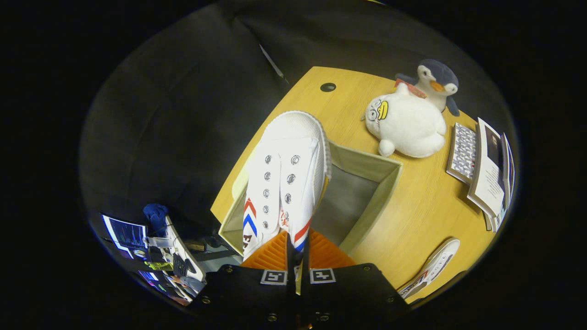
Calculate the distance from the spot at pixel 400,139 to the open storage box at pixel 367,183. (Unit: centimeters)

Straight line: 13.4 cm.

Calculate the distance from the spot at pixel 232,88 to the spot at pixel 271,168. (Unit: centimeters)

Straight line: 74.6 cm.

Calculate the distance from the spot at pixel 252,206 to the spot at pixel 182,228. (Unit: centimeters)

Straight line: 112.1 cm.

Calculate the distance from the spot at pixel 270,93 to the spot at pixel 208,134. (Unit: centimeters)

Straight line: 45.1 cm.

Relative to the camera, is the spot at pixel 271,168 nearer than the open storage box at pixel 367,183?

yes

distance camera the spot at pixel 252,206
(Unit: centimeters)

Around 13.6 cm.

